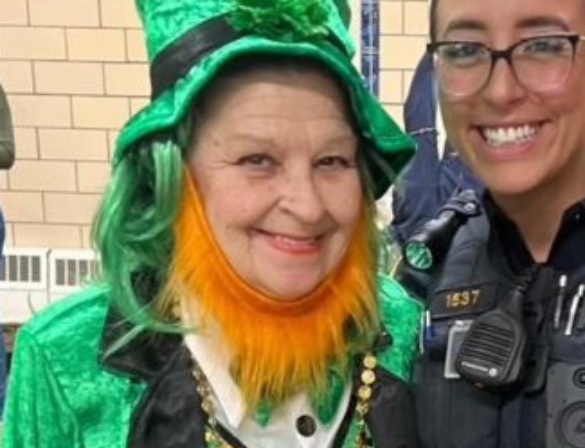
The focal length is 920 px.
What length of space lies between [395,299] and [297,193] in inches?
11.8

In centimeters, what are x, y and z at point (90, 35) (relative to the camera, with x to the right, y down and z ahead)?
(-86, -82, 410)

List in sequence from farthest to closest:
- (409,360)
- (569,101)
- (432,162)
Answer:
(432,162), (409,360), (569,101)

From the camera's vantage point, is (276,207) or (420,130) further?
(420,130)

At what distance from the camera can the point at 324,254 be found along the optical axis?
1.09m

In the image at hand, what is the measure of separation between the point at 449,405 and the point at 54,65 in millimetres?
3395

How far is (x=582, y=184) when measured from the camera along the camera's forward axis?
3.69 ft

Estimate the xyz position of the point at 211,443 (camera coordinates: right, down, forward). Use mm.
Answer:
(-91, 255, 1117)

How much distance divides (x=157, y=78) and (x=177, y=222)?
0.17m

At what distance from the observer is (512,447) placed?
1093 millimetres

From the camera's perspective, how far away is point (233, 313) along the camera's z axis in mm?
1105

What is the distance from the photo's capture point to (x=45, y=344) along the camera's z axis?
1.11 meters

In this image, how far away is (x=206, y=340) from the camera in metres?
1.13

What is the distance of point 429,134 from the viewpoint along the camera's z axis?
239 centimetres

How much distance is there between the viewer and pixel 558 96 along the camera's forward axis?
1.03 meters

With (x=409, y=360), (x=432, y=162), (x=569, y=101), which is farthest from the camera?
(x=432, y=162)

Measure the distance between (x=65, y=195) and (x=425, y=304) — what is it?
129 inches

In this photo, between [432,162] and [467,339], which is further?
[432,162]

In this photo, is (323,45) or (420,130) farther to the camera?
(420,130)

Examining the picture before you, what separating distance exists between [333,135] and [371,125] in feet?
0.20

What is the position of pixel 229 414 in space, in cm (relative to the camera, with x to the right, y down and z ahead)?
(-7, 22, 113)

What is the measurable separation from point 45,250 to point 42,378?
3.36 metres

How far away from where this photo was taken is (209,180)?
3.54 ft
